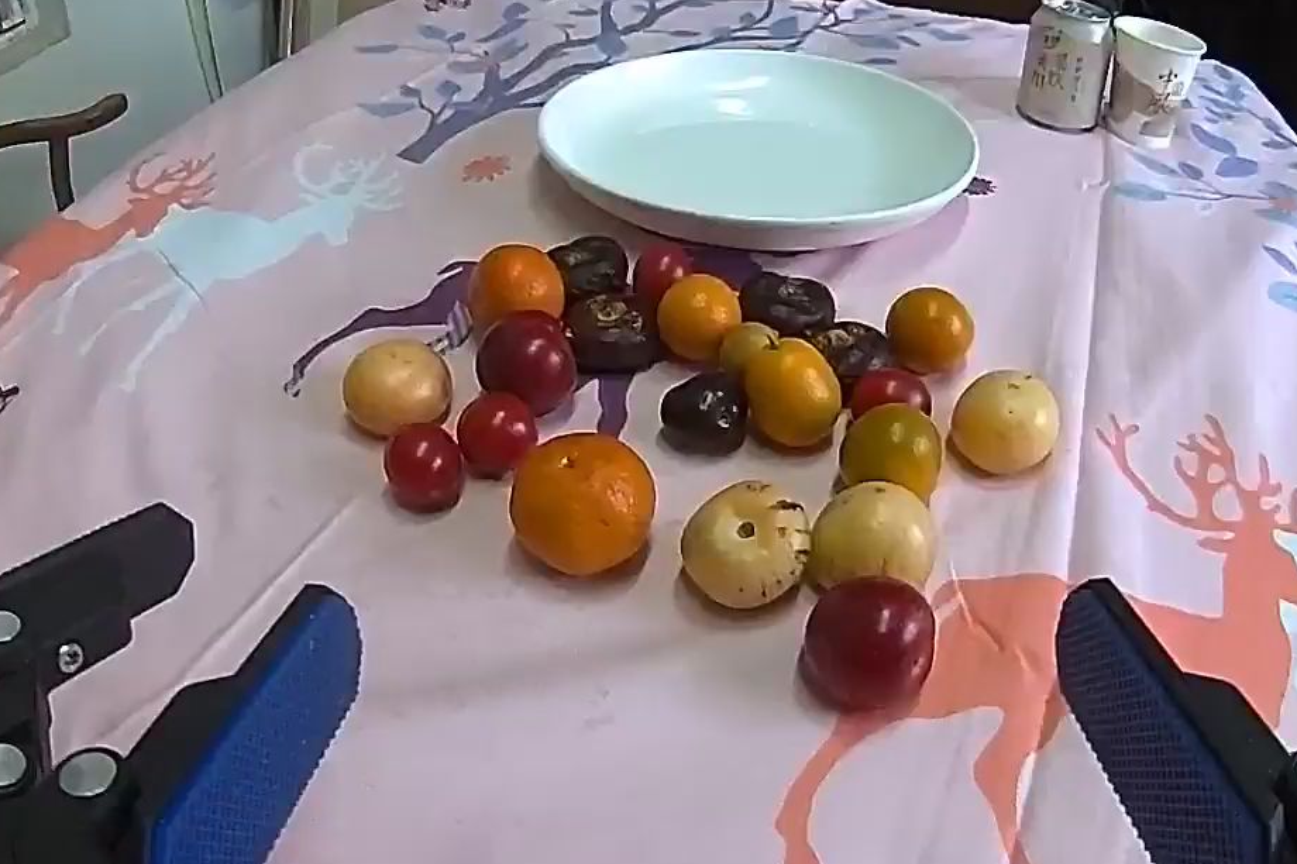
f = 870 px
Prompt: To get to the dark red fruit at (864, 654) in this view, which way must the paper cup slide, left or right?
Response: Left

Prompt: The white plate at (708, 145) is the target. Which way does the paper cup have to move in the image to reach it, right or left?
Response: Left

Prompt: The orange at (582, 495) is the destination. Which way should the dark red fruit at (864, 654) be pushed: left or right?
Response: Left

